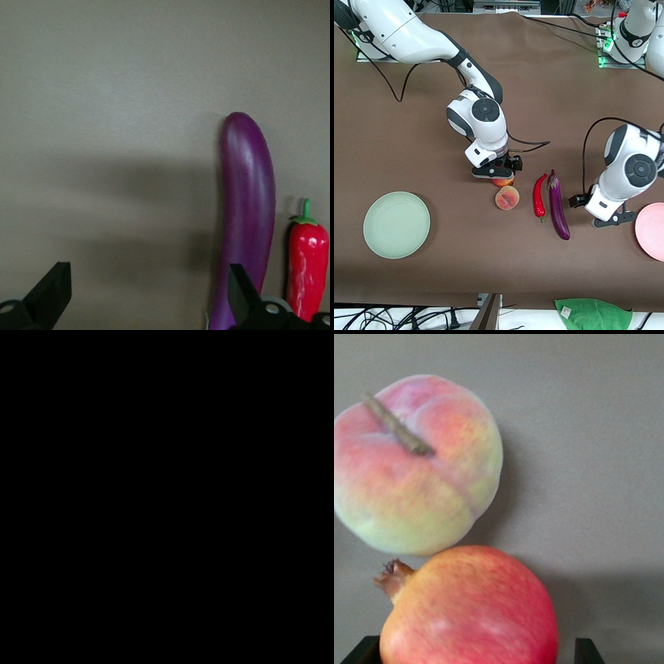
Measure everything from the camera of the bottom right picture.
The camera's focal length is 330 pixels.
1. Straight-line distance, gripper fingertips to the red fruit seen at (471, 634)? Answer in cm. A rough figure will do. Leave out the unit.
5
